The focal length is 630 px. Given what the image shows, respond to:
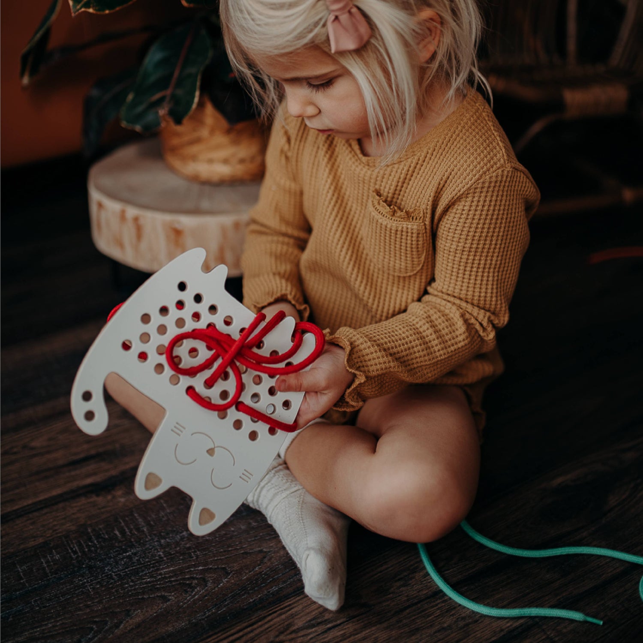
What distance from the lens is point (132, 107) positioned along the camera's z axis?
1072mm

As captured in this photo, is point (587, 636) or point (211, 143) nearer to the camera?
point (587, 636)

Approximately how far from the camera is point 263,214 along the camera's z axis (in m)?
0.96

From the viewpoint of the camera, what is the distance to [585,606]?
721 mm

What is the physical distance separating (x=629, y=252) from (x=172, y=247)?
1055 mm

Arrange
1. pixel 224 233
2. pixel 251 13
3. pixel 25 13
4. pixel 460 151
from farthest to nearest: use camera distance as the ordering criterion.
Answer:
pixel 25 13
pixel 224 233
pixel 460 151
pixel 251 13

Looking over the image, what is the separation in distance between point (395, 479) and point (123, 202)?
0.72 metres

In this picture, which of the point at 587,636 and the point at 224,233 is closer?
the point at 587,636

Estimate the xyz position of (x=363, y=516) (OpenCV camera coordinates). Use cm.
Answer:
(5, 23, 73)

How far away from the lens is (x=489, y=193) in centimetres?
72

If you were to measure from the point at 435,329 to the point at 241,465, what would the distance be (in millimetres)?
275

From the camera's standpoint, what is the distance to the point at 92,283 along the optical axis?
137 centimetres

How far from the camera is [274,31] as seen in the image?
0.60 metres

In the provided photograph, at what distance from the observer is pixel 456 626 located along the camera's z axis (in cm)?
70

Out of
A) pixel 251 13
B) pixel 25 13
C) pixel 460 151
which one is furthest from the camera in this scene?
pixel 25 13

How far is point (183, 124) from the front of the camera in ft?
3.83

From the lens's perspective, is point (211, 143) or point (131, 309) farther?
point (211, 143)

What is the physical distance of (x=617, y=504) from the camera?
2.81 feet

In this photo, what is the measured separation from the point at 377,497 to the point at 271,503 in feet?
0.53

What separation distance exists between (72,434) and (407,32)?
2.45ft

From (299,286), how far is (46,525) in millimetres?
466

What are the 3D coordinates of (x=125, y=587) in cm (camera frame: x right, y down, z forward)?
(-23, 31, 74)

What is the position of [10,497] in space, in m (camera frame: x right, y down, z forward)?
(-0.43, 0.24, 0.86)
